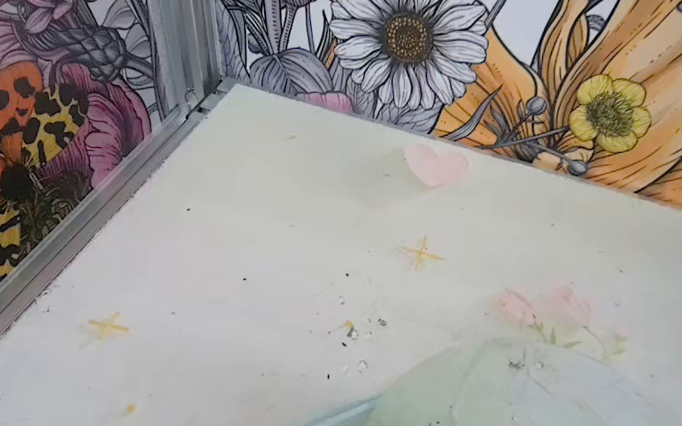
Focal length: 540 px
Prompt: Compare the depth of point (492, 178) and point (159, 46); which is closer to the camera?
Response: point (492, 178)

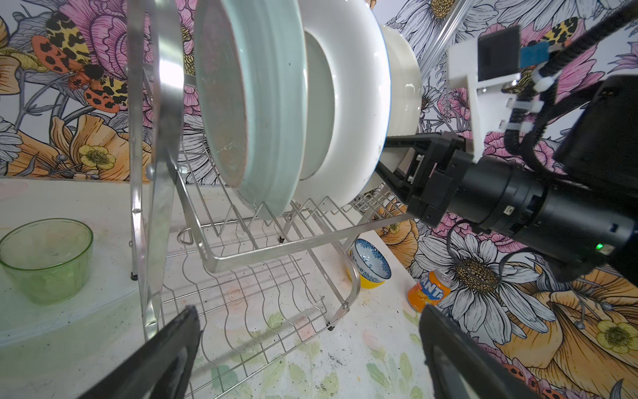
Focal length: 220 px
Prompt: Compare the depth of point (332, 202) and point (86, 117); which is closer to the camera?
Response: point (332, 202)

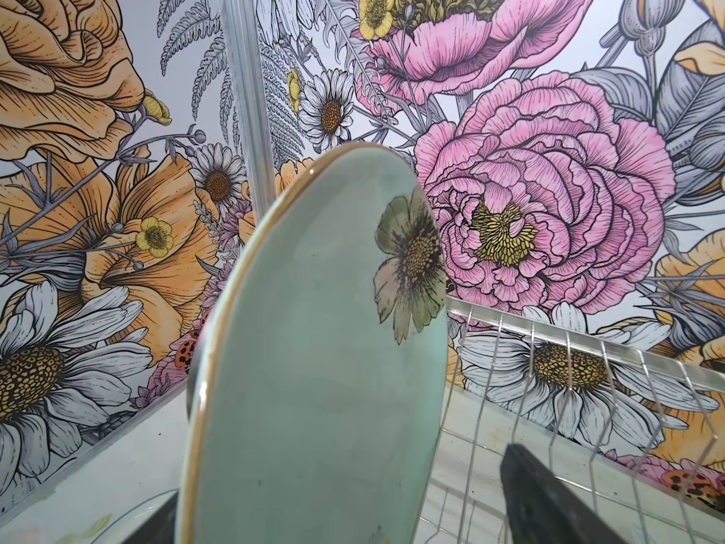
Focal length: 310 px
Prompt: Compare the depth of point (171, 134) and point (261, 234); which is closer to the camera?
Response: point (261, 234)

